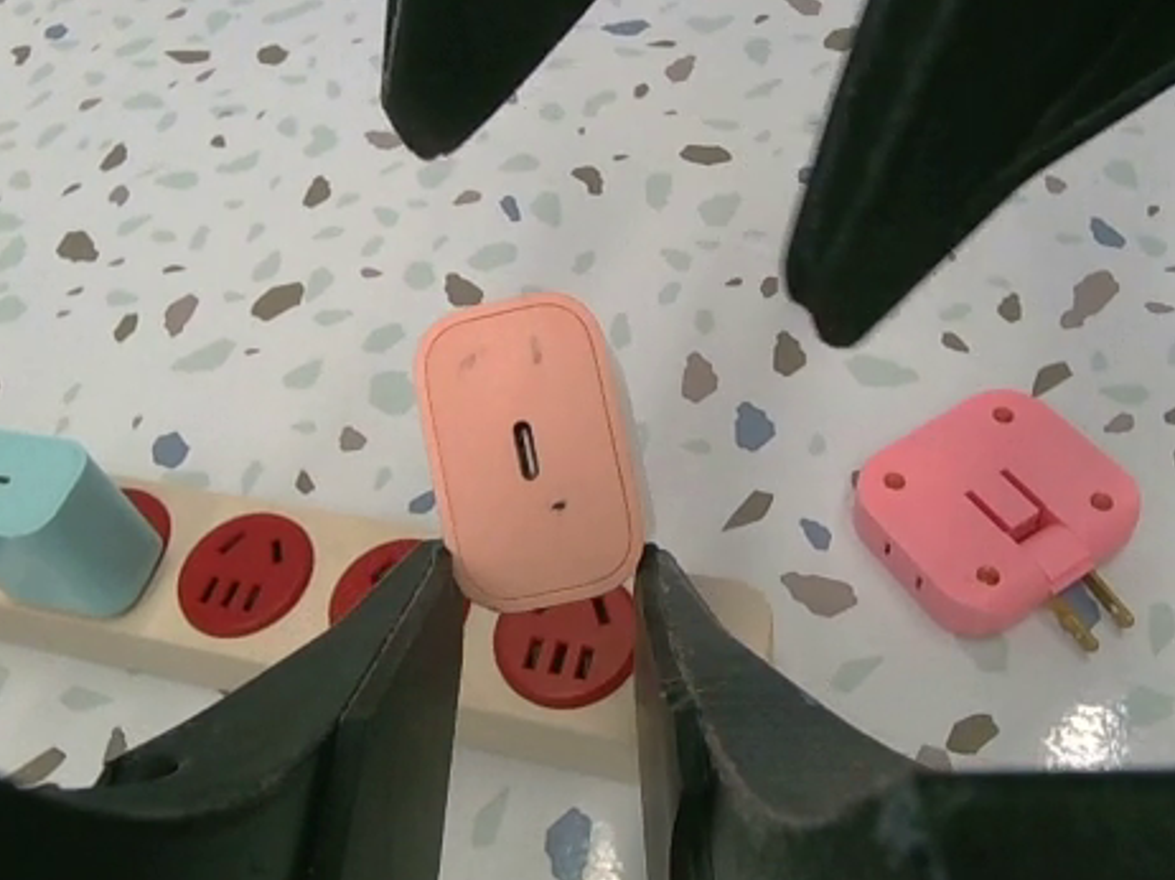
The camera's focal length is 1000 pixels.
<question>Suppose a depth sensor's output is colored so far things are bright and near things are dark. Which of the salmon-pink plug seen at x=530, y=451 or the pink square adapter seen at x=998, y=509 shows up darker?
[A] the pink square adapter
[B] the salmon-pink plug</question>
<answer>[B]</answer>
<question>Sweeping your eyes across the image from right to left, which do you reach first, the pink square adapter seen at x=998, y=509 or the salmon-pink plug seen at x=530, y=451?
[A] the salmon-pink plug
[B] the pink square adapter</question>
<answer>[B]</answer>
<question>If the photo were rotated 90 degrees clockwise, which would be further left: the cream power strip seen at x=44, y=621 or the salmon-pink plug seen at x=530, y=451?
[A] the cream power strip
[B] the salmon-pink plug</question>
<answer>[A]</answer>
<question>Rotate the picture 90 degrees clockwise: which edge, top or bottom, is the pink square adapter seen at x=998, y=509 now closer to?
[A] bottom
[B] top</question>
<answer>[A]</answer>
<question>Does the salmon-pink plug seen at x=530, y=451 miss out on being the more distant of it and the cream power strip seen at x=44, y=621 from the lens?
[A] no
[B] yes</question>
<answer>[B]</answer>
